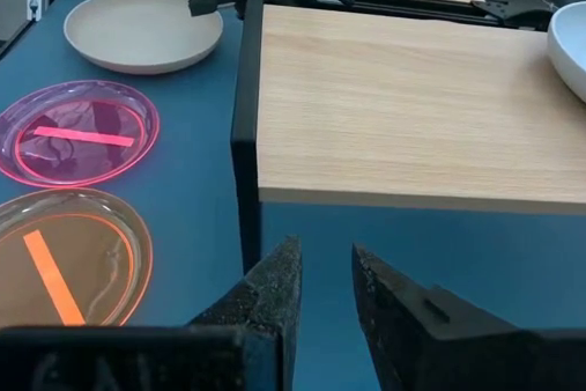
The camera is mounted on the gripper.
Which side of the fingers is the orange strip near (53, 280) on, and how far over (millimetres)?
Left by 188 millimetres.

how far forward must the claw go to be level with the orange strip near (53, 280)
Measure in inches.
5.7 inches.

